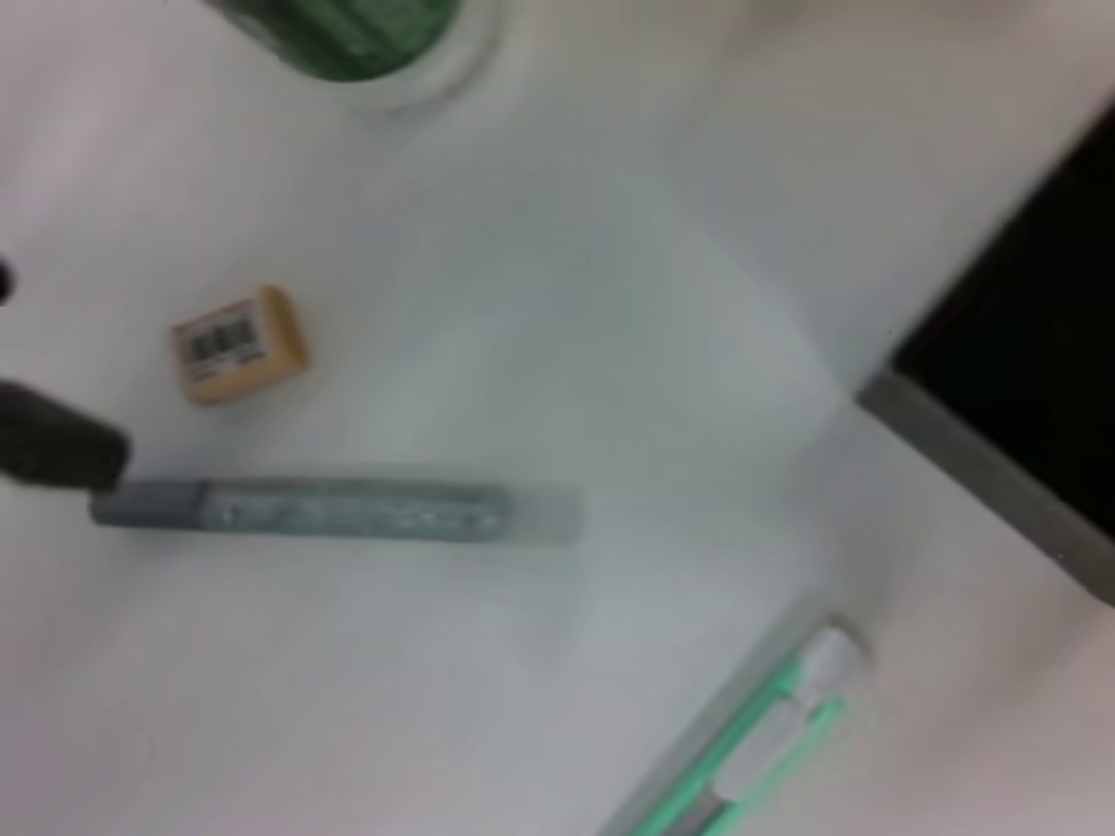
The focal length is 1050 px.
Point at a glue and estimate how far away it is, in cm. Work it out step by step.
Position in the image: (331, 511)
Endpoints: (93, 499), (512, 515)
Size in pixels = √((512 − 93)² + (515 − 499)²) = 419 px
Actual size ≈ 11.3 cm
Distance from the camera = focal length × actual size ÷ size in pixels = 1050 × 11.3 ÷ 419 = 28.3 cm
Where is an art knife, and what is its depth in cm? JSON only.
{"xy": [767, 741], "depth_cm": 24.6}
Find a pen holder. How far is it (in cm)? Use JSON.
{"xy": [1028, 436], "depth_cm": 14.7}
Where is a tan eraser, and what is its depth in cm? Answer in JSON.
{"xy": [241, 343], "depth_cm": 27.5}
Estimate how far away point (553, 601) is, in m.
0.268
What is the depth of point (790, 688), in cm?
24.8
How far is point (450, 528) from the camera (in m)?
0.262
